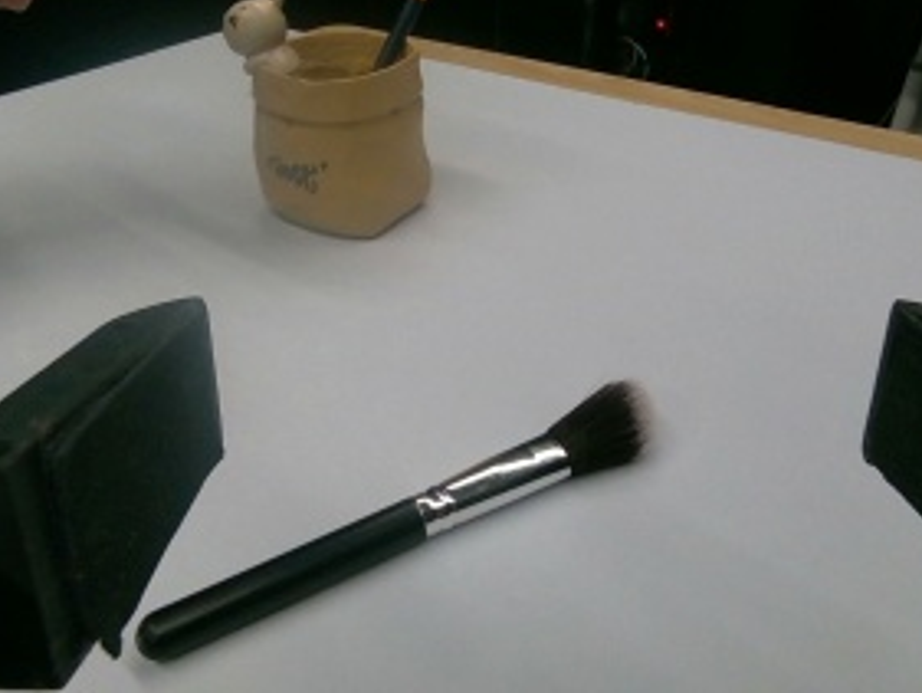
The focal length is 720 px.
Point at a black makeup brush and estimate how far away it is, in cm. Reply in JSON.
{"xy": [411, 517], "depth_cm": 19.2}
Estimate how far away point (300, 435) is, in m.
0.234
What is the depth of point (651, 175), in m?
0.383
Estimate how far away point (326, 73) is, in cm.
34.9
